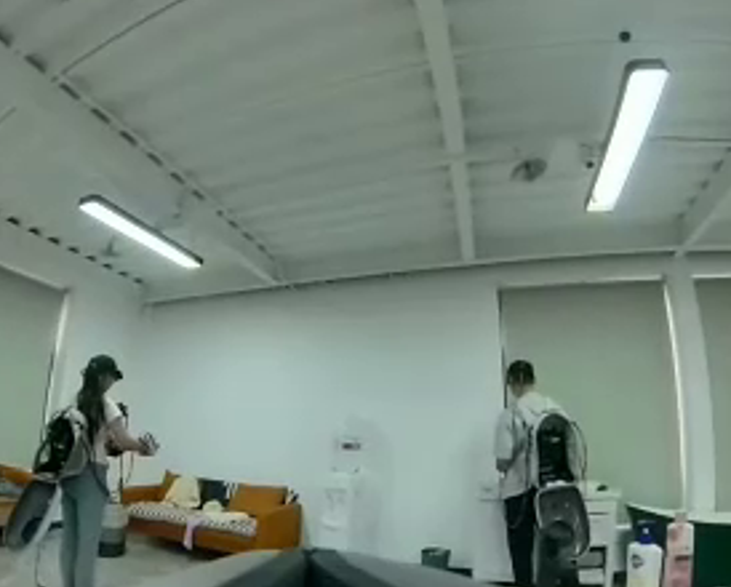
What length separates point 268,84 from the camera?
192.7cm

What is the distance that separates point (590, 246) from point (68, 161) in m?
3.96

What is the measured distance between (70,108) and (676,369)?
15.092 ft

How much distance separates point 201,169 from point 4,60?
1.34 m

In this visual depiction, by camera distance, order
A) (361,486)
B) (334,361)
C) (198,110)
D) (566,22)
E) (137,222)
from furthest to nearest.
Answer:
(334,361) → (361,486) → (137,222) → (198,110) → (566,22)

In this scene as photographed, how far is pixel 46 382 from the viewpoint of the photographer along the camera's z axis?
10.730ft

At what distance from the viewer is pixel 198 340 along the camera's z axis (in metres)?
4.18

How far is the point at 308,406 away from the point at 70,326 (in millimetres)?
2660

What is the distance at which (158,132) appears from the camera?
2.17 metres

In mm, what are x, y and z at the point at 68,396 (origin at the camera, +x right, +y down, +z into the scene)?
(-3078, 987, 3396)

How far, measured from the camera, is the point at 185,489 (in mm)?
3322

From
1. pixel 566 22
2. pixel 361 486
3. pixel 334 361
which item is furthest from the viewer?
pixel 334 361

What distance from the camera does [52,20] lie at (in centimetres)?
134.6

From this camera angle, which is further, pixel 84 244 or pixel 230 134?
pixel 84 244

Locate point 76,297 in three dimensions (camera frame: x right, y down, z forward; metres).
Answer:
(-3.058, -0.045, 3.647)

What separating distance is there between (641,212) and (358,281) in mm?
2514

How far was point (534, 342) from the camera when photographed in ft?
10.82

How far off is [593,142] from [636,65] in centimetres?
91.2

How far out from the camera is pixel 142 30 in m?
1.53

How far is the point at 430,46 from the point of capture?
5.285ft

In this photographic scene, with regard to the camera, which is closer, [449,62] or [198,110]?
[449,62]

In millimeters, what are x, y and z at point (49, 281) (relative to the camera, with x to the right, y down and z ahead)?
(-3151, -222, 3347)

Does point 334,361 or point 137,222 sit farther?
point 334,361
